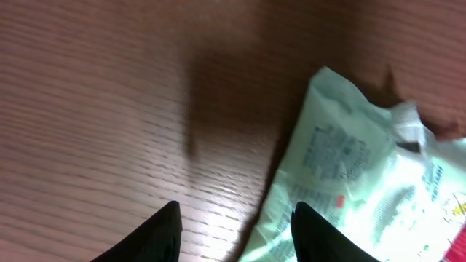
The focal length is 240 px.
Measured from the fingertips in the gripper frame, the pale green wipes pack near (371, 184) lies 0.06 m to the right, 0.01 m up and 0.01 m forward.
